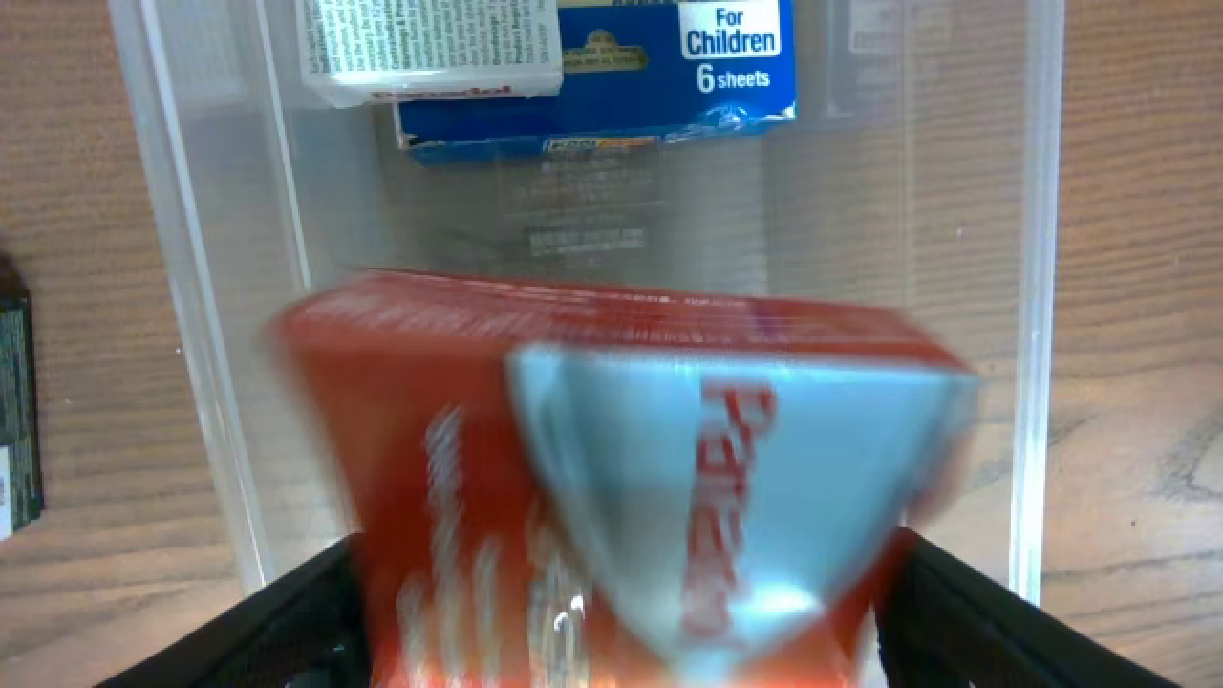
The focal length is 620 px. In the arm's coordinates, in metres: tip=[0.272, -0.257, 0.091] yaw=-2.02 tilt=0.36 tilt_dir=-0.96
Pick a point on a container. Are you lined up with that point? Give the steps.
Container: at (881, 207)
Where the gripper would land: (553, 408)
Gap right in the picture ~ 0.105 m
Gap up in the picture ~ 0.064 m
Picture right, in the arm's axes = (cos(yaw), sin(yaw)) = (cos(-2.02), sin(-2.02)) = (-0.434, -0.901)
Picture up, in the arm's axes = (-sin(yaw), cos(yaw)) = (0.901, -0.434)
Move = gap right * picture right + gap up * picture up = 0.105 * (-0.434, -0.901) + 0.064 * (0.901, -0.434) = (0.012, -0.122) m
Target = tip + move = (0.272, -0.257) + (0.012, -0.122) = (0.284, -0.379) m
Length of the move = sqrt(0.012**2 + (-0.122)**2) = 0.123 m
Lined up (within 0.02 m)? 0.123 >= 0.02, so no
